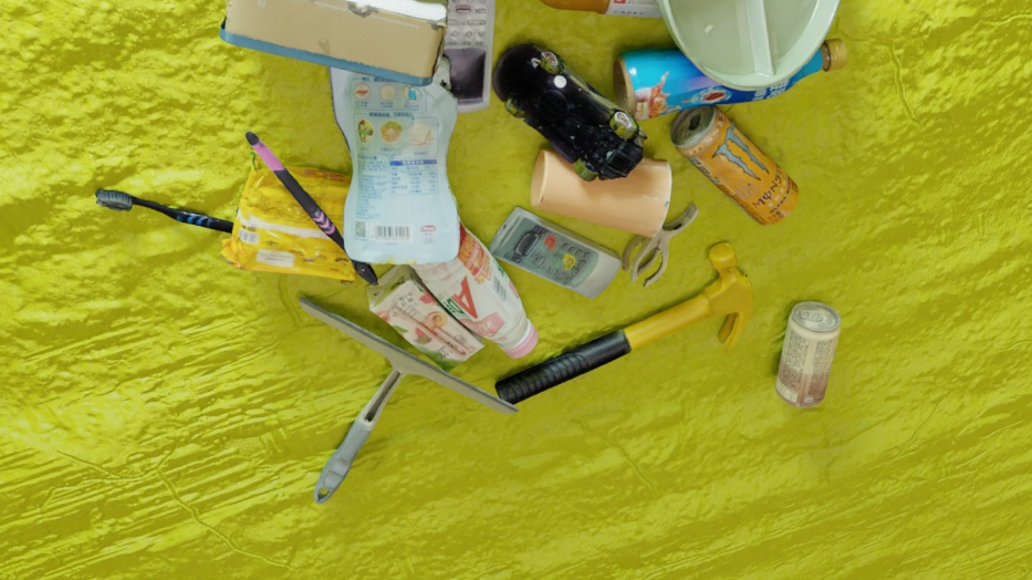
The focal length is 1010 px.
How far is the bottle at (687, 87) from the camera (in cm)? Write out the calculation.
Opposite edges: (614, 76), (844, 64)
Actual span: about 21.5 cm
Span in the image = sqrt((844 - 614)^2 + (76 - 64)^2) = 230 px
Distance from the camera = focal length * actual span / span in the image = 1010 * 21.5 / 230 = 94.4 cm
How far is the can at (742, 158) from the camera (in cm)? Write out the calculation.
Opposite edges: (681, 112), (787, 216)
Actual span: about 14.8 cm
Span in the image = sqrt((787 - 681)^2 + (216 - 112)^2) = 148 px
Distance from the camera = focal length * actual span / span in the image = 1010 * 14.8 / 148 = 101.0 cm
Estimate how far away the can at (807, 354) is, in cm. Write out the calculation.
Opposite edges: (819, 302), (796, 406)
Actual span: about 12.3 cm
Span in the image = sqrt((819 - 796)^2 + (406 - 302)^2) = 107 px
Distance from the camera = focal length * actual span / span in the image = 1010 * 12.3 / 107 = 116.1 cm
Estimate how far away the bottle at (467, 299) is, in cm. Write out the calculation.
Opposite edges: (449, 260), (528, 354)
Actual span: about 12.2 cm
Span in the image = sqrt((528 - 449)^2 + (354 - 260)^2) = 123 px
Distance from the camera = focal length * actual span / span in the image = 1010 * 12.2 / 123 = 100.2 cm
